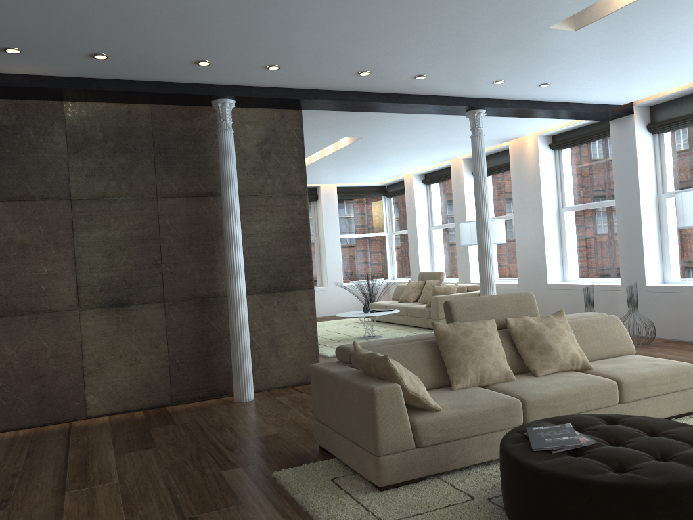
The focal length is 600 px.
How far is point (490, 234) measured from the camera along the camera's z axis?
22.8ft

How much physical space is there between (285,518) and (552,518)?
1.32 m

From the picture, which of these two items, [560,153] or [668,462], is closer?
[668,462]

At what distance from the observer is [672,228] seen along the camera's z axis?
771 centimetres

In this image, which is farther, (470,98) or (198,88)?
(470,98)

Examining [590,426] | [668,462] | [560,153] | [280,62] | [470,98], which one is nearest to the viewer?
[668,462]

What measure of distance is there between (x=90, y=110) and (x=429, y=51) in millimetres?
3126

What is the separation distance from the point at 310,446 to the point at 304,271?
2446 mm

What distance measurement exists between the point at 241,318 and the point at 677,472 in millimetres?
4100

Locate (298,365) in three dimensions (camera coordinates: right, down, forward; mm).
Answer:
(-506, 1108, 6281)

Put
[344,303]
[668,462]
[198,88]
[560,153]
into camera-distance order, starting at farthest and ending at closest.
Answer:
[344,303]
[560,153]
[198,88]
[668,462]

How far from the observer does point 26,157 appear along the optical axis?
533 centimetres

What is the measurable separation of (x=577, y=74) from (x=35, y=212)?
5.38 meters

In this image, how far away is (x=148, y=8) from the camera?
12.7 ft

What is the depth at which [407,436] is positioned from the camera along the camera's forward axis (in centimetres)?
331

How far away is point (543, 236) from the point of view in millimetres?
9390

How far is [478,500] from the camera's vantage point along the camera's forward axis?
121 inches

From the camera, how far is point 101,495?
3544 millimetres

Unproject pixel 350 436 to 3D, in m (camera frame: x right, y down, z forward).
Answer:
(0.02, 1.04, 3.55)

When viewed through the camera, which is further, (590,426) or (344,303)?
(344,303)

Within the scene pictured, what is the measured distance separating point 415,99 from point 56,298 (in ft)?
13.3

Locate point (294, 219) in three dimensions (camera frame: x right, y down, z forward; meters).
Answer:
(-0.54, -0.42, 6.31)

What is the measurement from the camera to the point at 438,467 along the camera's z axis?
3.39m
